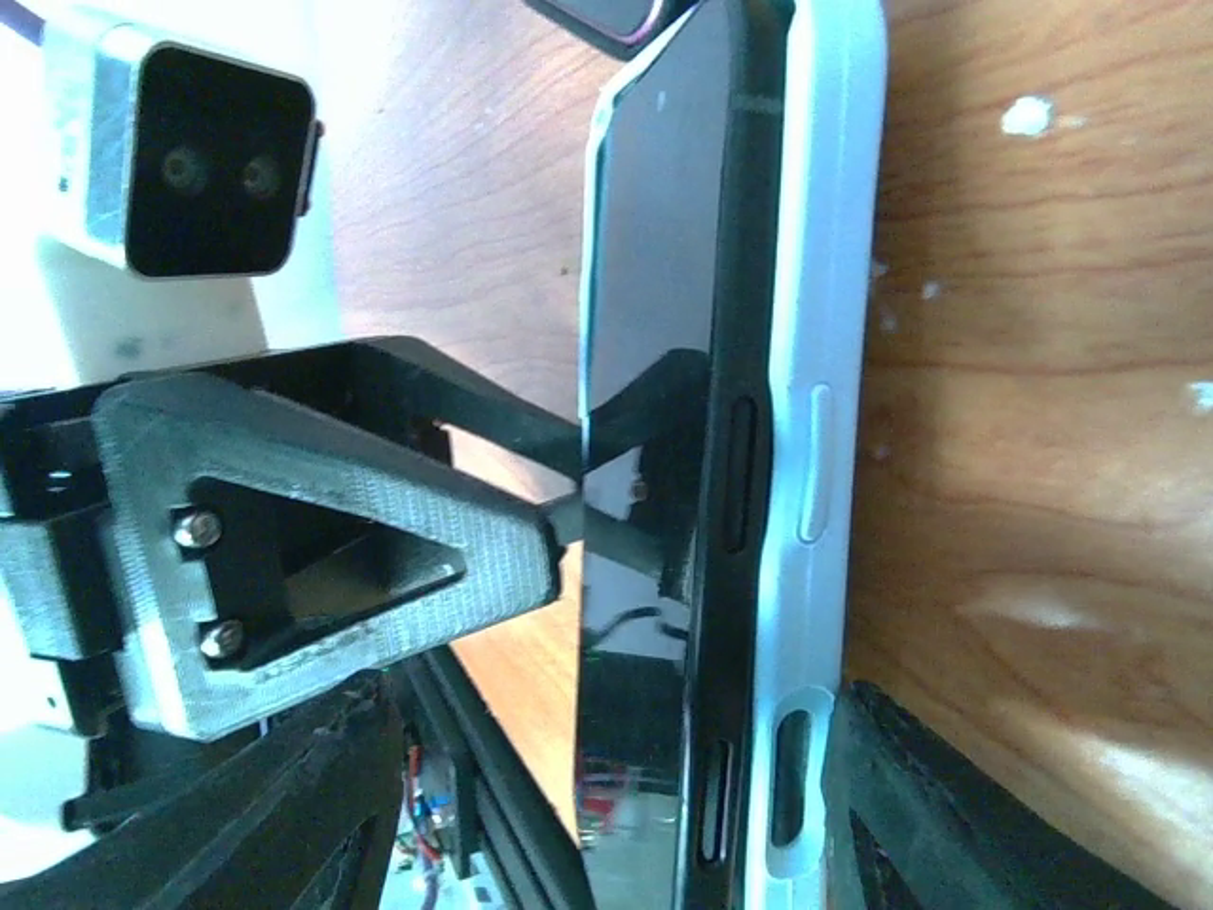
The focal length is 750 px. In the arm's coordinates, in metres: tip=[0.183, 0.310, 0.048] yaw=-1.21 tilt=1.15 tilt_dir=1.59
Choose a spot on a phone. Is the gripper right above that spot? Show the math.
Phone: pixel (616, 27)
Where the gripper would land: (657, 694)
Offset right in the image ≈ -0.039 m
Offset up in the image ≈ 0.097 m
Image right, in the arm's axes = (cos(yaw), sin(yaw)) = (cos(-1.21), sin(-1.21)) = (0.353, -0.936)
Image up, in the arm's axes = (-sin(yaw), cos(yaw)) = (0.936, 0.353)
Move = offset right · image right + offset up · image up = -0.039 · (0.353, -0.936) + 0.097 · (0.936, 0.353) = (0.077, 0.071) m
Goal = tip + move = (0.183, 0.310) + (0.077, 0.071) = (0.260, 0.381) m
Distance to move = √(0.077² + 0.071²) = 0.105 m
Lined up (within 0.02 m)? 0.105 ≥ 0.02, so no
